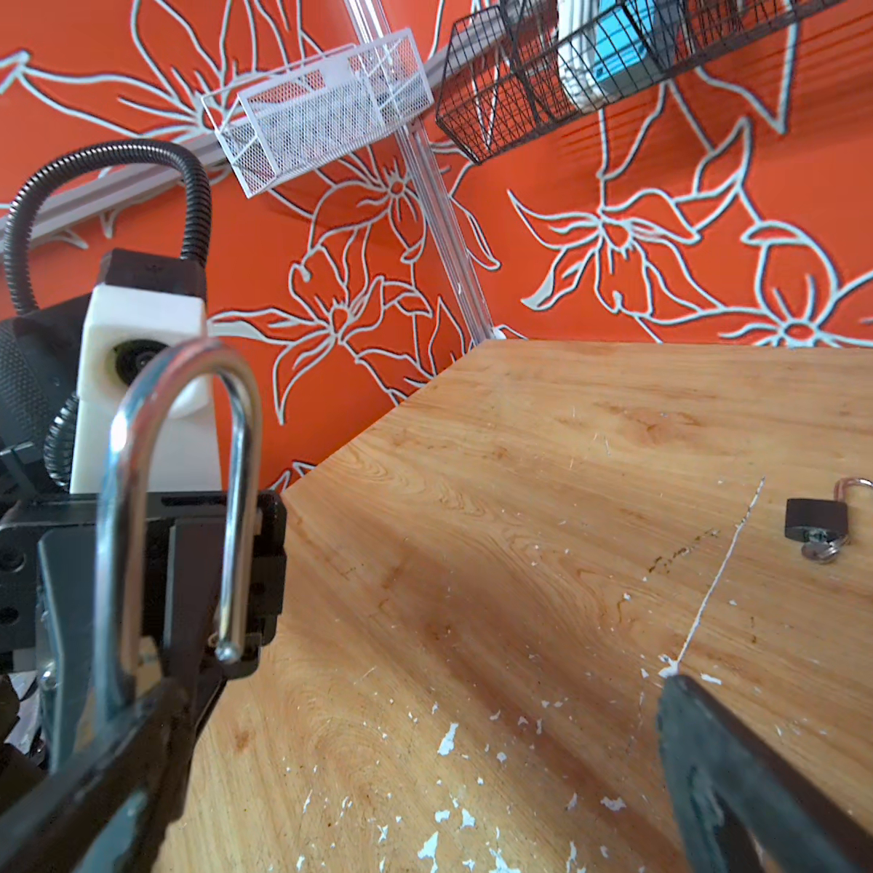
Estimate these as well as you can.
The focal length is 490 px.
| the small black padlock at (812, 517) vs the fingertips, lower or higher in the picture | Higher. |
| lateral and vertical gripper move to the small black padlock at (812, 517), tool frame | Right: 254 mm; down: 106 mm. |
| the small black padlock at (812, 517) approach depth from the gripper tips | 191 mm. |
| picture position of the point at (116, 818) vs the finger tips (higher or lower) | Lower. |
